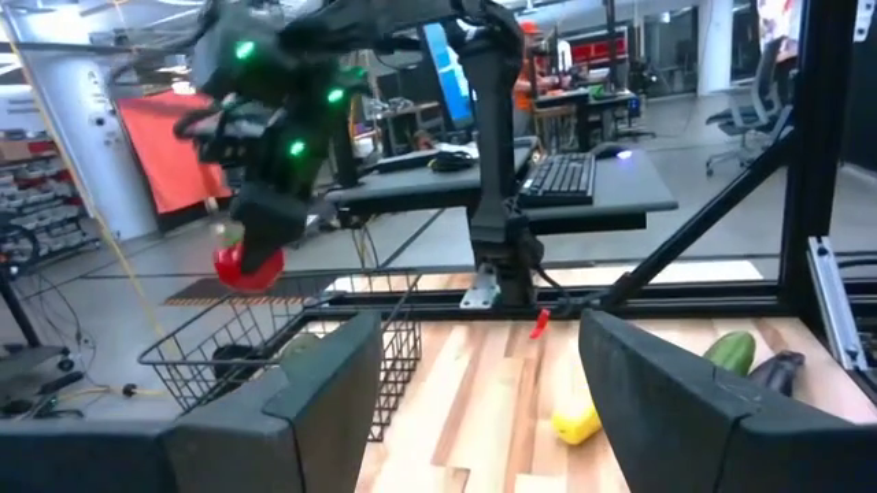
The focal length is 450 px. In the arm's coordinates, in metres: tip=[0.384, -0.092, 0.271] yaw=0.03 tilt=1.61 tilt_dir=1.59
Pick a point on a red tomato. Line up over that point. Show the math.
Red tomato: pixel (251, 282)
Spot straight below the gripper: below the picture
Gap right in the picture ~ -0.214 m
Gap up in the picture ~ 0.315 m
Picture right, in the arm's axes = (cos(yaw), sin(yaw)) = (cos(0.03), sin(0.03)) = (1.000, 0.030)
Picture up, in the arm's axes = (-sin(yaw), cos(yaw)) = (-0.030, 1.000)
Move = gap right * picture right + gap up * picture up = -0.214 * (1.000, 0.030) + 0.315 * (-0.030, 1.000) = (-0.223, 0.309) m
New position = tip + move = (0.384, -0.092) + (-0.223, 0.309) = (0.161, 0.217) m
Distance to move = sqrt((-0.223)**2 + 0.309**2) = 0.381 m
Lined up before moving (within 0.02 m)? 0.381 >= 0.02, so no
